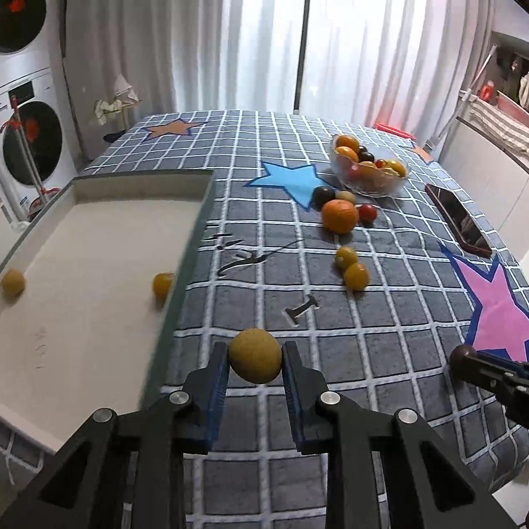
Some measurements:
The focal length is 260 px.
Numbering the items starting from the image's left edge, which gets number 1, the small yellow fruit @ (253, 354) or the red tomato @ (367, 210)?
(1) the small yellow fruit
(2) the red tomato
(1)

If x-coordinates increased from the right edge toward the left edge, would the small yellow fruit @ (253, 354) have a higher x-coordinate than the red tomato @ (367, 210)?
(1) no
(2) yes
(2)

Would the blue star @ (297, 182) need a longer hook than the small yellow fruit @ (253, 354) to pull it in to the camera?
(1) yes
(2) no
(1)

Suppose one were moved onto the camera's line of sight to the other, both keeping their distances. Which of the blue star or the small yellow fruit @ (253, 354) would do the blocking?
(1) the blue star
(2) the small yellow fruit
(2)

If the photo is rotated 90 degrees clockwise, which ends up farther right: the small yellow fruit @ (253, 354) or the blue star?
(1) the small yellow fruit
(2) the blue star
(2)

